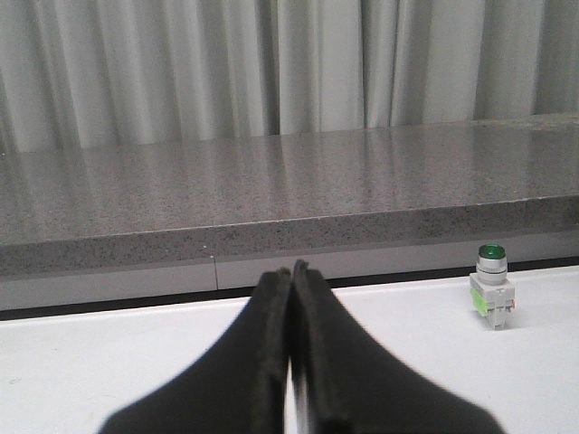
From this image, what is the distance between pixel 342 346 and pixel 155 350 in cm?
42.1

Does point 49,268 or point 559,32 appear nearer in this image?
point 49,268

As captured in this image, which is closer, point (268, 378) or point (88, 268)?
point (268, 378)

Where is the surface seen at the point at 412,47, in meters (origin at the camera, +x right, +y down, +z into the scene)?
(0.306, -0.375, 1.120)

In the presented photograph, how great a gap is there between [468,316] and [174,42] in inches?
36.63

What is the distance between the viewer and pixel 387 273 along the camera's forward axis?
557 mm

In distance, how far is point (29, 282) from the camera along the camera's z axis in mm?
513

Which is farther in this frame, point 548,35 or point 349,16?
point 548,35

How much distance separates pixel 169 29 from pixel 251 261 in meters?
0.775

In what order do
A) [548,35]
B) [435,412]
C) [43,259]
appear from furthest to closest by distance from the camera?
[548,35] → [43,259] → [435,412]

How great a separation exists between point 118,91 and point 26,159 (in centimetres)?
26.4

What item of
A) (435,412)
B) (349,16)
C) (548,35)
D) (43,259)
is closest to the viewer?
(435,412)

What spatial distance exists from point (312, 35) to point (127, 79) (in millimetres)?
467

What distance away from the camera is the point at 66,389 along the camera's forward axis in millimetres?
405

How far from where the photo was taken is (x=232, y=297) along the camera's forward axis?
549mm

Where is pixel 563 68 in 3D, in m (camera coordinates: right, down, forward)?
(0.722, -0.341, 1.184)

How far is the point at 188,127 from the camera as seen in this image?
116.3 cm

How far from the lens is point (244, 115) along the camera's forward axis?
1.158 m

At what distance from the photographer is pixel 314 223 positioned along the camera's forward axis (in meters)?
0.518

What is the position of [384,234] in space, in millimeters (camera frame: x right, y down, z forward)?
(112, 45, 527)

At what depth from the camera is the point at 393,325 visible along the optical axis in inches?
18.42

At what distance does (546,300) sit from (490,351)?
0.126 metres

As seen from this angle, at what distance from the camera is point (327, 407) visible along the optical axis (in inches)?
2.47
